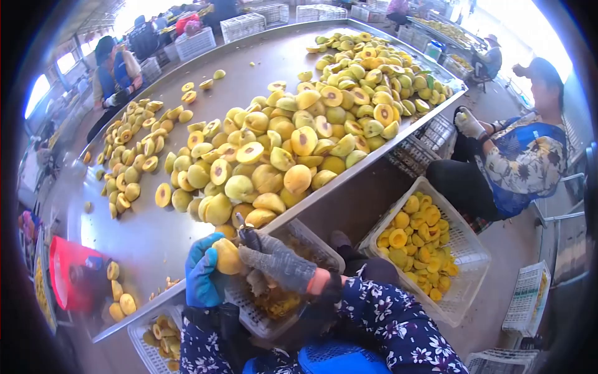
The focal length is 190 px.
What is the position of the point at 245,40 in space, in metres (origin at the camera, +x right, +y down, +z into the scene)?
(-0.385, -0.939, 0.861)

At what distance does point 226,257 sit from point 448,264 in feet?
3.060

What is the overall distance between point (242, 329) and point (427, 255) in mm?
664

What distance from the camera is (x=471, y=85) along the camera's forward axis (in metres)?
1.541

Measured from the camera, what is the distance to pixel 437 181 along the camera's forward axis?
638 mm

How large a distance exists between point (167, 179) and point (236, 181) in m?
0.298

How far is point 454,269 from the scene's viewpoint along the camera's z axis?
670 millimetres

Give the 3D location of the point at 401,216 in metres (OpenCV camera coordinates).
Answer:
(0.330, 0.086, 0.613)

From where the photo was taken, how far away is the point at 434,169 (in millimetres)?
617

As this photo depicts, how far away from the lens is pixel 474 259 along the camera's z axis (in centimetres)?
59.0

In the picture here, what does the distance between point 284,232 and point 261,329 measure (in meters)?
0.417

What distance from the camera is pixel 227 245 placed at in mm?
266

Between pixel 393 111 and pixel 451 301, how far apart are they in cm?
80.7

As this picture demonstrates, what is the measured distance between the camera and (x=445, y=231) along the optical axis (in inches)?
24.46

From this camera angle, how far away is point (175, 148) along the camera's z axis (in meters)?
0.542

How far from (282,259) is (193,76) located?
105.7 centimetres

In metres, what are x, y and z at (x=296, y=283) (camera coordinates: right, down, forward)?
(-0.018, 0.140, 0.269)

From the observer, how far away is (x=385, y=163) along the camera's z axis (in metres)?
0.982
